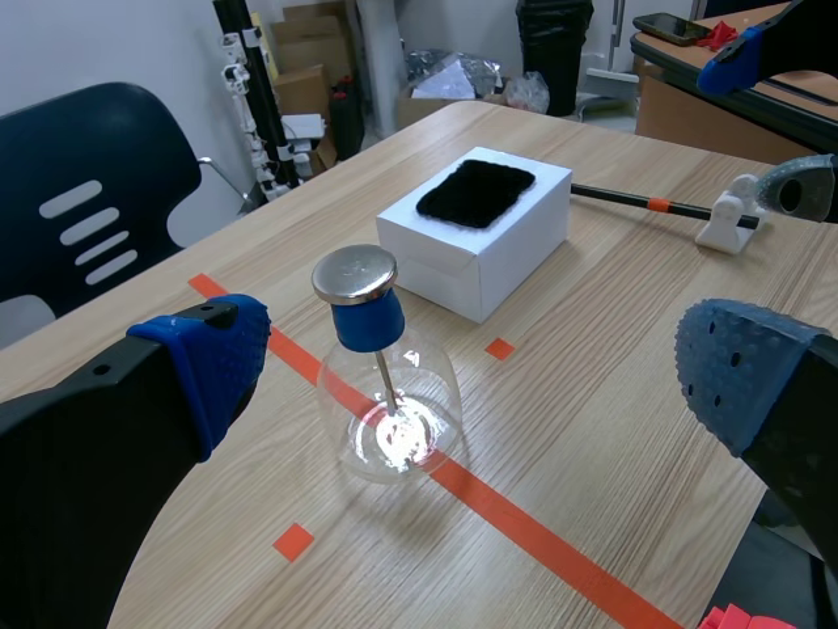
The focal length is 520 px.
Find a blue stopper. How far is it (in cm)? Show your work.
Location: (371, 326)
Edges: (336, 332), (402, 315)
Size in the image = √((402 - 336)² + (332 - 315)²) = 68 px
True size ≈ 3.8 cm
Depth = focal length × true size / size in the image = 520 × 3.8 / 68 = 29.1 cm
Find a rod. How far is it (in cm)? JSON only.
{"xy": [664, 206], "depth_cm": 51.0}
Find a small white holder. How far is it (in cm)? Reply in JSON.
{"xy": [720, 235], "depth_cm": 47.8}
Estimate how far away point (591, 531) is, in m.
0.31
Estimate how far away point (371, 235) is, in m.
0.58
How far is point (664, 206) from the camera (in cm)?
51.0
